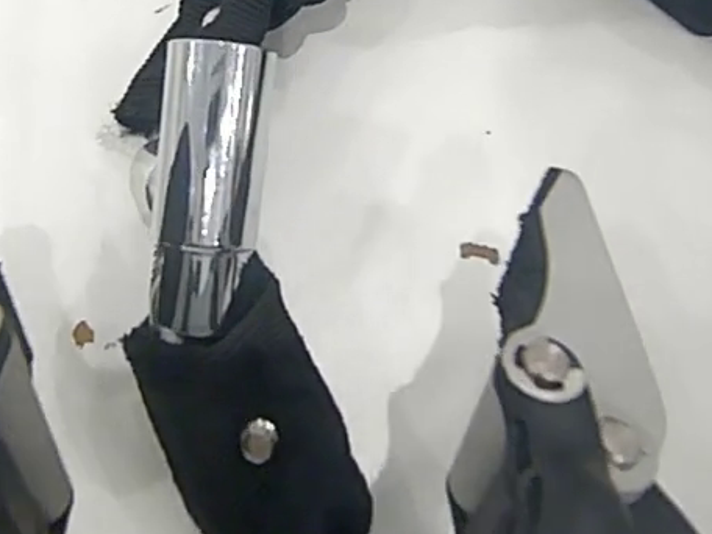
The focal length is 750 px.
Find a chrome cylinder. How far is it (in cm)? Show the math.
Position in the image: (208, 135)
Edges: (196, 337), (213, 40)
Size in pixels = sqrt((213 - 196)**2 + (337 - 40)**2) = 297 px
True size ~ 4.9 cm
Distance from the camera = focal length * true size / size in pixels = 750 * 4.9 / 297 = 12.4 cm
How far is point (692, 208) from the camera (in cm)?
15.2
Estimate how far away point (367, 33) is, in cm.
17.1
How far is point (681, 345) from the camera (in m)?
0.143
